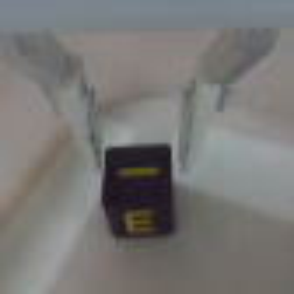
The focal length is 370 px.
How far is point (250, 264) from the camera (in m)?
0.195
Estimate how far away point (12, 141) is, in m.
0.204
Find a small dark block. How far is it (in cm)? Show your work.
Pixel: (138, 197)
Endpoints: (102, 194), (168, 189)
Span in the image = √((168 − 102)² + (194 − 189)²) = 66 px
Actual span ≈ 3.2 cm
Depth = focal length × actual span / span in the image = 370 × 3.2 / 66 = 17.9 cm
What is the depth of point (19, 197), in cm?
21.3
